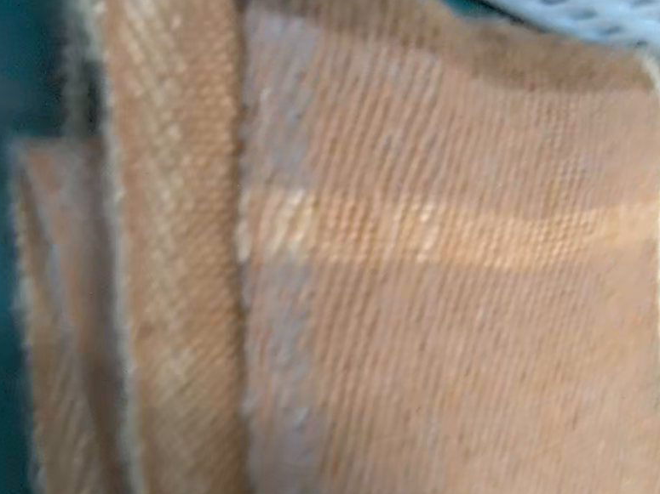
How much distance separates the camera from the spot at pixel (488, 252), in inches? In this image, the depth of the spot at pixel (488, 252) is roughly 4.0 in.
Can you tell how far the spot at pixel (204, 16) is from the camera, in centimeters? From where the picture was taken, the spot at pixel (204, 16) is about 8.3 cm away.
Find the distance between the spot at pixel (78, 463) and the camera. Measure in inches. From where the picture was taken, the spot at pixel (78, 463) is about 3.0 in away.
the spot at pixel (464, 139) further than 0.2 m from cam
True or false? false
